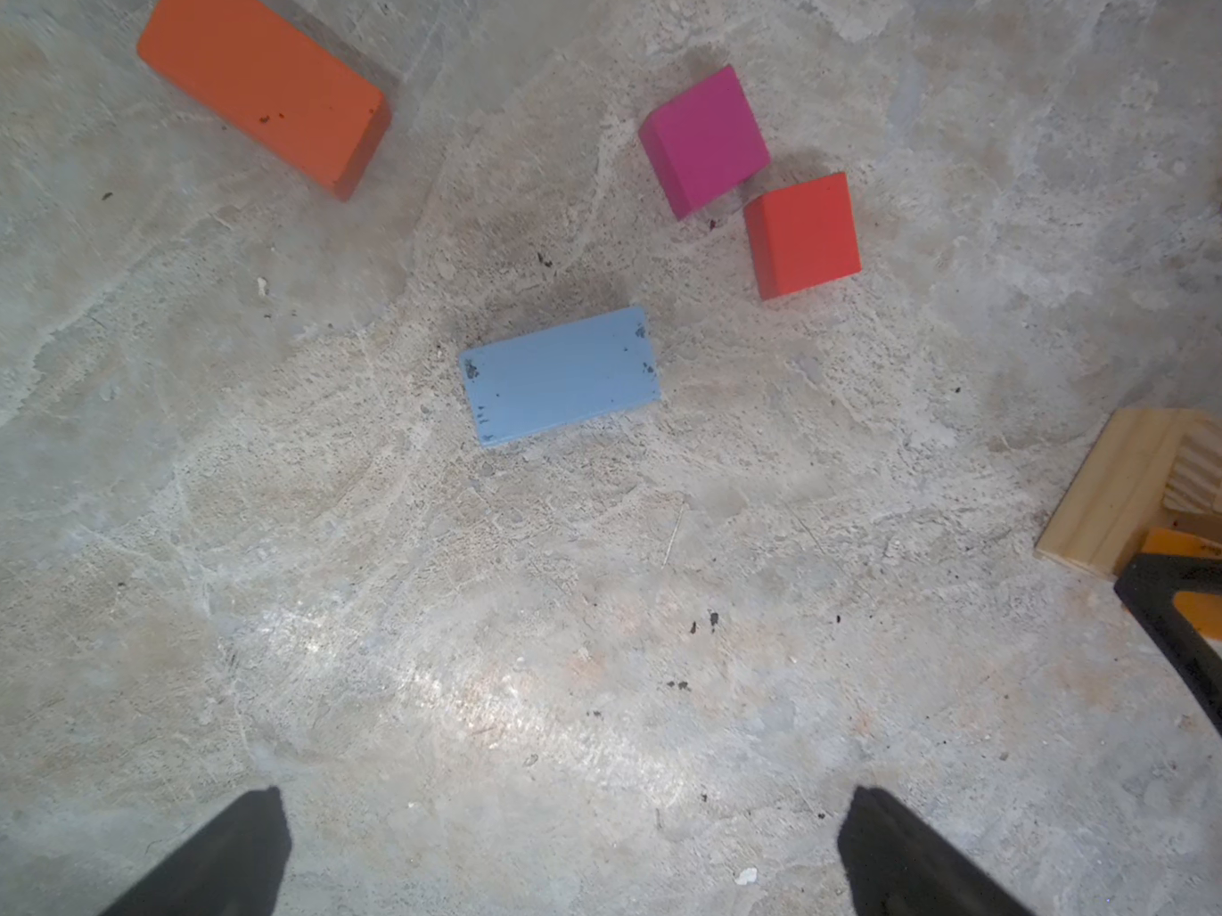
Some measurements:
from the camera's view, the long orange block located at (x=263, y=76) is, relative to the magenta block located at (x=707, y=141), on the left.
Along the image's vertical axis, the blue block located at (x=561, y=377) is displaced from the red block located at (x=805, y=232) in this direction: down.
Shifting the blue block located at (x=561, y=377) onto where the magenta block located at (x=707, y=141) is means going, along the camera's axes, 45 mm right, 67 mm up and 5 mm back.
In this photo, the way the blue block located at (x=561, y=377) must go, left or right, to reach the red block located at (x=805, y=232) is right.
